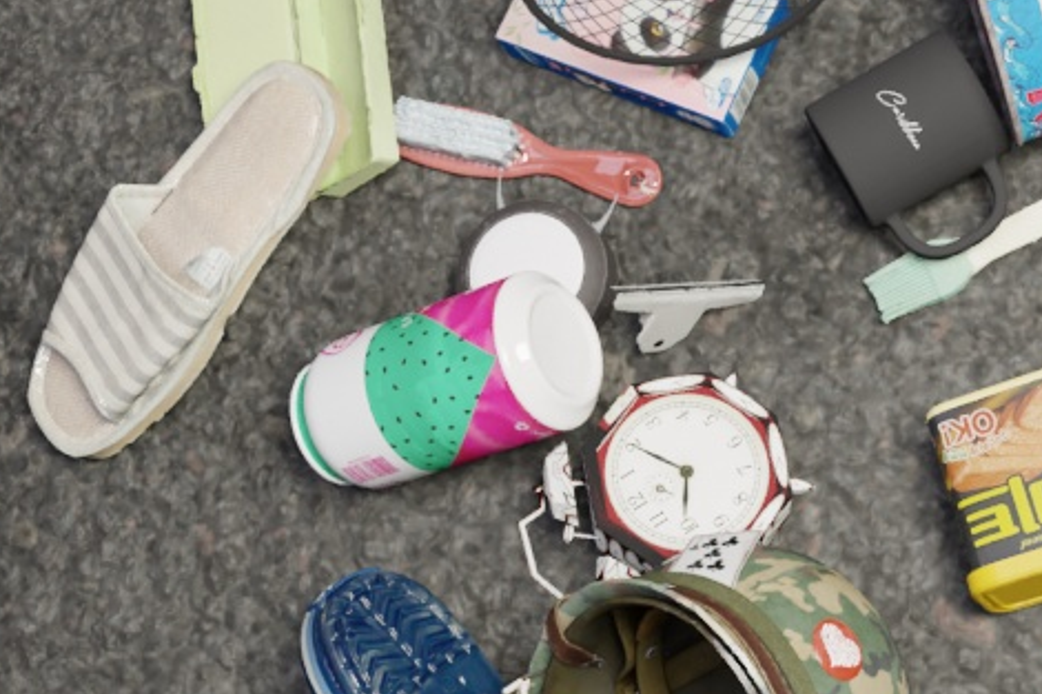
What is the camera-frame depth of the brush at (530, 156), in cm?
119.6
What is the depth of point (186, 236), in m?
1.17
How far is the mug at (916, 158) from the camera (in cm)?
111.7
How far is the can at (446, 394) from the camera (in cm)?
111.5
